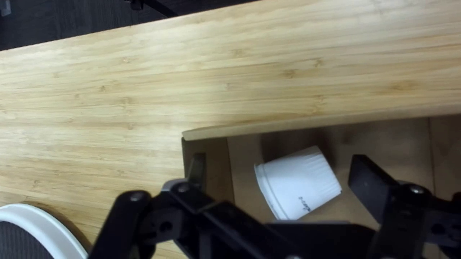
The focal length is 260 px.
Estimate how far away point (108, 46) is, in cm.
27.6
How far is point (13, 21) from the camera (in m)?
1.587
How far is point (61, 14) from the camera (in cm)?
143.4
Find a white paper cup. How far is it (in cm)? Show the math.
Position in the image: (299, 185)
Edge pixels: (264, 198), (329, 164)
Apparent size = sqrt((329 - 264)^2 + (198 - 164)^2) = 73 px
True size: about 4.7 cm
Depth = focal length * true size / apparent size = 260 * 4.7 / 73 = 16.7 cm
